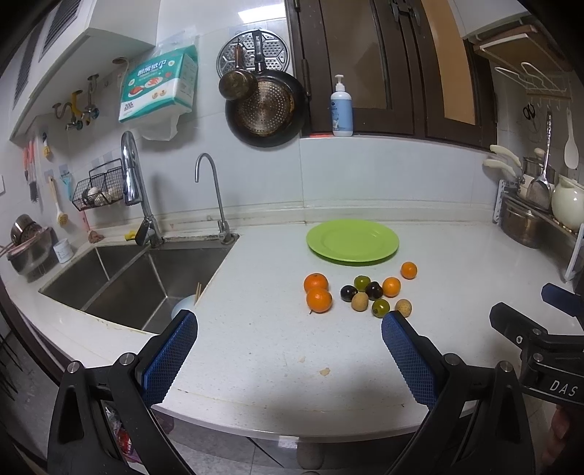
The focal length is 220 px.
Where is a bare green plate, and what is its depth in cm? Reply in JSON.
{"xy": [352, 241], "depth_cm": 52.2}
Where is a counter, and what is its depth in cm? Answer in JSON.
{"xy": [256, 347], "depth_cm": 28.2}
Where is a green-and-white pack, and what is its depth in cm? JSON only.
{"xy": [158, 88], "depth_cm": 41.0}
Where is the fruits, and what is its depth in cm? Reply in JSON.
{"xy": [361, 296], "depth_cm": 32.2}
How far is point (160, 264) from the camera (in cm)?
65.8
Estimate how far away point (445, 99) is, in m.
0.486
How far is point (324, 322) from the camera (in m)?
0.315
